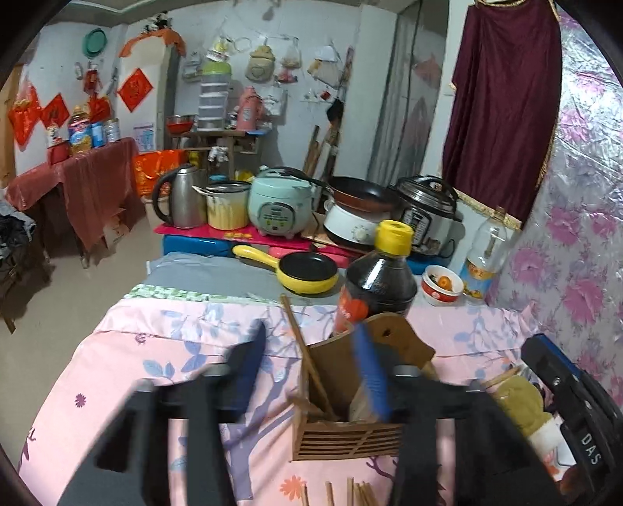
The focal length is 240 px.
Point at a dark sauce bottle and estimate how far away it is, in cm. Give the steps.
Position in the image: (379, 288)
Endpoints: (374, 315), (392, 220)
Span in the image = √((392 − 374)² + (315 − 220)²) = 97 px
Physical span ≈ 8.7 cm
Distance from the camera = focal length × physical span ÷ span in the image = 240 × 8.7 ÷ 97 = 21.5 cm
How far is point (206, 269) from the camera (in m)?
0.599
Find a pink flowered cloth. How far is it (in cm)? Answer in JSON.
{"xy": [129, 373], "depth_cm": 26.6}
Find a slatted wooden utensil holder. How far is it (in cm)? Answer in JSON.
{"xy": [346, 432], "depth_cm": 18.8}
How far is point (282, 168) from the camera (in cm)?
72.8
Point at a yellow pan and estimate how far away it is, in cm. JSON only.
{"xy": [307, 272], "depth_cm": 56.5}
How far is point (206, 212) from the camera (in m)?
0.793
